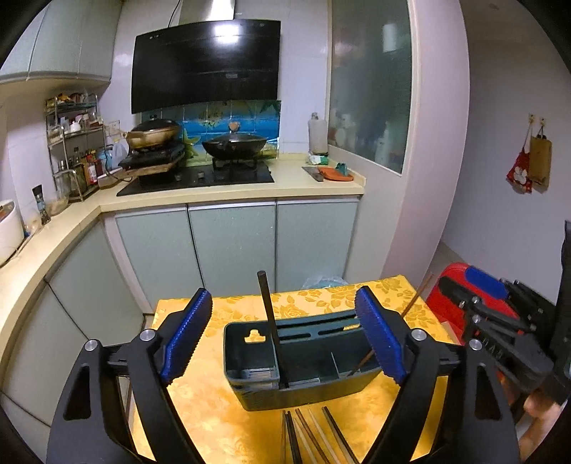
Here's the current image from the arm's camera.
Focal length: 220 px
(1) Determine whether the surface at [289, 217] is located at a distance greater than 51 cm from the camera. True or false?
Solution: True.
(2) Give the 3D distance separating the surface at [289, 217] and the surface at [319, 124].
Solution: 64.8 cm.
(3) Along the viewing direction, how far away is the surface at [183, 382]?
Solution: 29.5 cm.
(4) Say the depth of the surface at [339, 55].
Solution: 92.9 cm.
(5) what depth is the surface at [397, 342] at
Solution: 7.2 cm.
(6) Estimate how far the surface at [351, 173] lies from the surface at [397, 342] in the physical scene.
Solution: 101.8 cm.
(7) How much distance lies between the surface at [445, 104] and the surface at [339, 55], point to point?
Solution: 75.8 cm.
(8) I need to know if the surface at [445, 104] is closer than 40 cm to the camera. True or false?
Solution: False.
